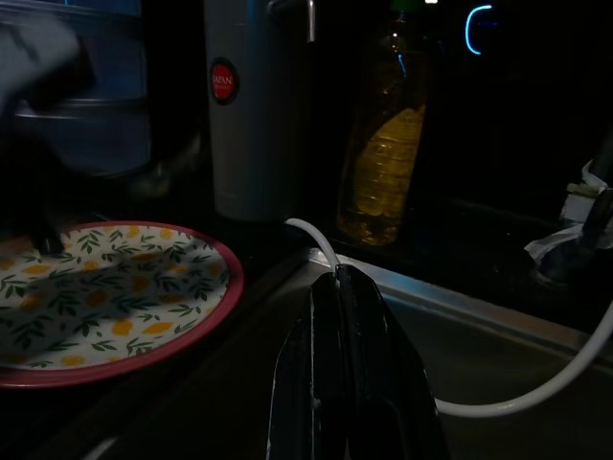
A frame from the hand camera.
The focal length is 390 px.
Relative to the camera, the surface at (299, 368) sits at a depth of 7 cm.
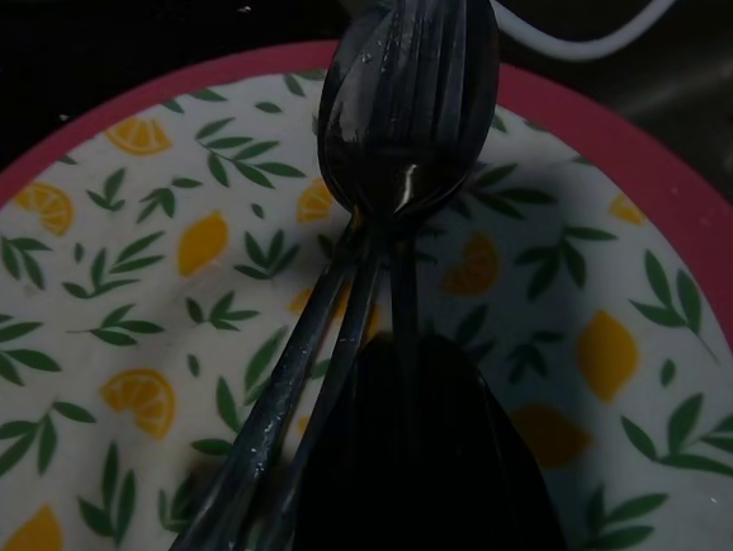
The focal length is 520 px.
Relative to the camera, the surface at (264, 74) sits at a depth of 16 cm.
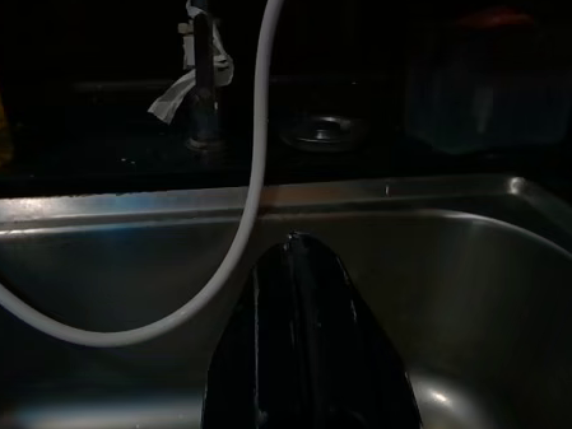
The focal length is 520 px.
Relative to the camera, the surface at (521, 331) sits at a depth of 42 cm.
